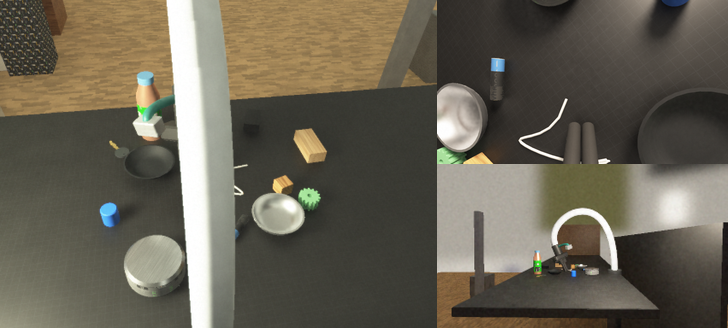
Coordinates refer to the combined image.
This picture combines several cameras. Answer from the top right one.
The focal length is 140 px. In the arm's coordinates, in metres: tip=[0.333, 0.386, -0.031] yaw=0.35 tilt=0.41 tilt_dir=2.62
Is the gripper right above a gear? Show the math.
Gear: pixel (450, 157)
Where the gripper would land: (582, 127)
Offset right in the picture: about -0.174 m
Offset up in the picture: about -0.053 m
Picture right, in the arm's axes = (cos(yaw), sin(yaw)) = (cos(0.35), sin(0.35)) = (0.939, 0.343)
Picture up, in the arm's axes = (-sin(yaw), cos(yaw)) = (-0.343, 0.939)
Move = offset right * picture right + offset up * picture up = -0.174 * (0.939, 0.343) + (-0.053) * (-0.343, 0.939) = (-0.145, -0.109) m
Target = tip + move = (0.333, 0.386) + (-0.145, -0.109) = (0.188, 0.277) m
Length of the move = sqrt((-0.145)^2 + (-0.109)^2) = 0.181 m
Lined up (within 0.02 m)? 0.181 >= 0.02, so no
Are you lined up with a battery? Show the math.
Battery: pixel (497, 79)
Where the gripper would land: (582, 127)
Offset right in the picture: about -0.101 m
Offset up in the picture: about 0.051 m
Picture right, in the arm's axes = (cos(yaw), sin(yaw)) = (cos(0.35), sin(0.35)) = (0.939, 0.343)
Picture up, in the arm's axes = (-sin(yaw), cos(yaw)) = (-0.343, 0.939)
Move = offset right * picture right + offset up * picture up = -0.101 * (0.939, 0.343) + 0.051 * (-0.343, 0.939) = (-0.112, 0.013) m
Target = tip + move = (0.333, 0.386) + (-0.112, 0.013) = (0.221, 0.399) m
Length of the move = sqrt((-0.112)^2 + 0.013^2) = 0.113 m
Lined up (within 0.02 m)? 0.113 >= 0.02, so no
